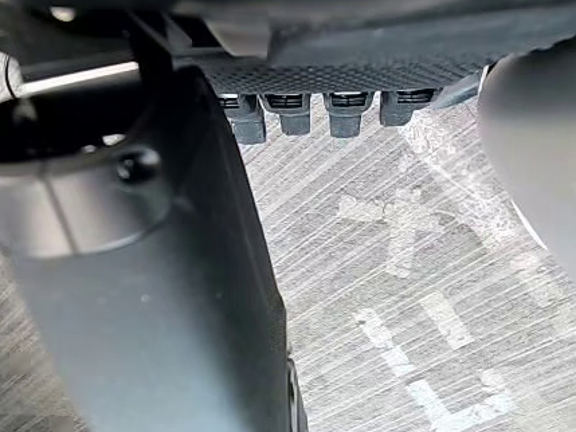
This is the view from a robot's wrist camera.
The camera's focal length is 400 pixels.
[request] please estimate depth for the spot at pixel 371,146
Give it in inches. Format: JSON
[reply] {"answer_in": 25.9}
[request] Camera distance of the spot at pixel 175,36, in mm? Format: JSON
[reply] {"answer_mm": 65}
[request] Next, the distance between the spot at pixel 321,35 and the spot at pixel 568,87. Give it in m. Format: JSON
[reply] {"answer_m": 0.134}
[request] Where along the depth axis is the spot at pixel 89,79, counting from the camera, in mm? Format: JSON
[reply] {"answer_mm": 56}
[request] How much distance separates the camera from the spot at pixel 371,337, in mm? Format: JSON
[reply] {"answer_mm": 783}
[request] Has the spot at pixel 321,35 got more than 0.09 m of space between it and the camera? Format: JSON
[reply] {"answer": false}
